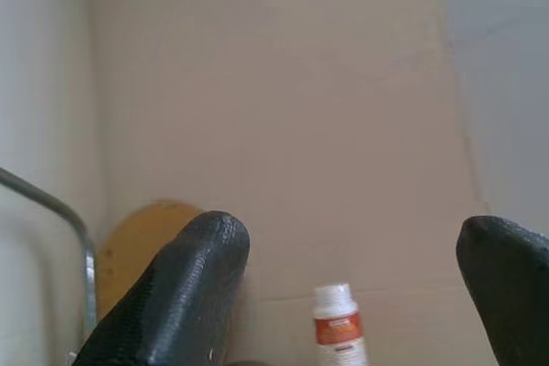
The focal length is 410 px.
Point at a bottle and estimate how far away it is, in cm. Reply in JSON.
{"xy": [340, 354], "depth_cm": 41.6}
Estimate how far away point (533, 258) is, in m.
0.07
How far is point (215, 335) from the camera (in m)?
0.08
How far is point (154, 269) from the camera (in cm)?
7.1
